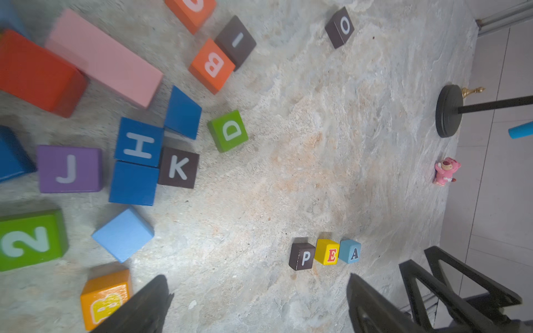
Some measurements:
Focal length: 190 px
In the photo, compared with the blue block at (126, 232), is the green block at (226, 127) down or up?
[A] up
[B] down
A
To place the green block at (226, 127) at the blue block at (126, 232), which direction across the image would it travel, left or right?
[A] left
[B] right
A
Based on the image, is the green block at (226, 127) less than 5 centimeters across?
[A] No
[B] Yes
B
